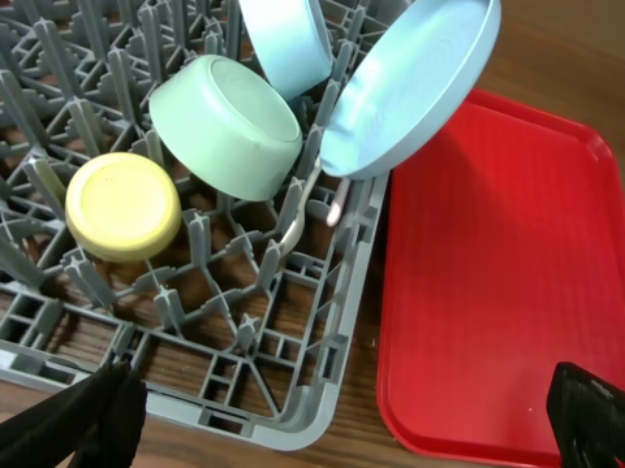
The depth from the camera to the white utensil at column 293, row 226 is 33.5 centimeters.
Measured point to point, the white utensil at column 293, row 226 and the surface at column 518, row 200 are 27.9 centimeters apart.
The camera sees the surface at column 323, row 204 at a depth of 36.8 centimeters.
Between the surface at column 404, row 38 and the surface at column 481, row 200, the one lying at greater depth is the surface at column 481, row 200.
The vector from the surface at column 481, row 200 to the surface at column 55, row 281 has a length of 39.9 centimeters.
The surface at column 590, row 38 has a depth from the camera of 61.0 centimeters.
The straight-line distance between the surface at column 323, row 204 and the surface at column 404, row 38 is 16.6 centimeters.
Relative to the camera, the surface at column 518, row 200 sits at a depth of 45.9 centimeters.
